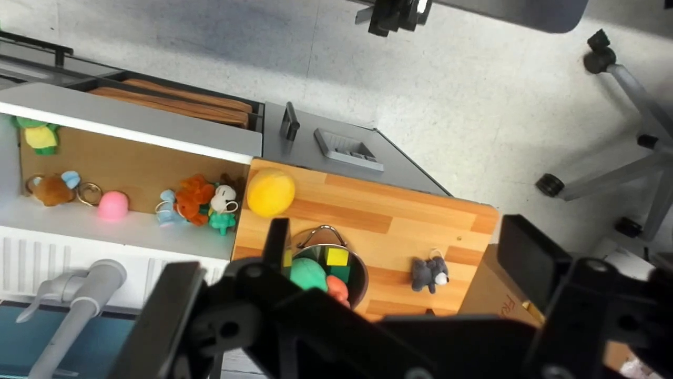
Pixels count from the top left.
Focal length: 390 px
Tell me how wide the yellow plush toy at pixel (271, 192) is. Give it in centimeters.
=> 6.2
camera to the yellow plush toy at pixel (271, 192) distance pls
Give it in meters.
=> 0.507
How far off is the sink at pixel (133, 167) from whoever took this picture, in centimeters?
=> 59.2
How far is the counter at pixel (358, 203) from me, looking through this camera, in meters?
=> 0.563
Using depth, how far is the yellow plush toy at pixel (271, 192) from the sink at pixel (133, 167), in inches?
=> 9.6
